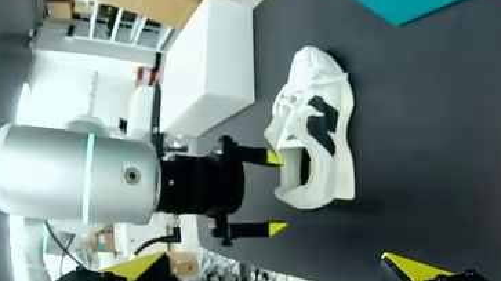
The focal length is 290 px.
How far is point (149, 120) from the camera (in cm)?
176.5
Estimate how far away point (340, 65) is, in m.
0.50
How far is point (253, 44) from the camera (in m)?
0.75
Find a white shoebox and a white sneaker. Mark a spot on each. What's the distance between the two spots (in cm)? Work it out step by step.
White shoebox: at (209, 64), depth ~ 65.2 cm
White sneaker: at (307, 130), depth ~ 43.8 cm
Difference in the image plane ~ 27.1 cm
Depth difference = 65.2 - 43.8 = 21.4 cm
Straight-line distance = sqrt(difference in the image plane**2 + depth difference**2) = sqrt(27.1**2 + 21.4**2) = 34.5 cm
